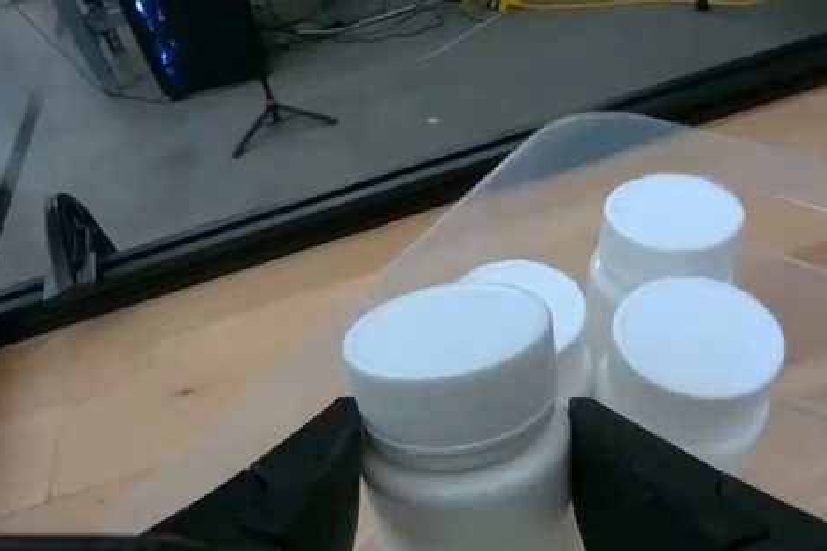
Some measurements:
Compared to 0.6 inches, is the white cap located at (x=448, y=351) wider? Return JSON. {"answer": true}
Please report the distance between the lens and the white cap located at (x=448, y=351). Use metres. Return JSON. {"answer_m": 0.092}
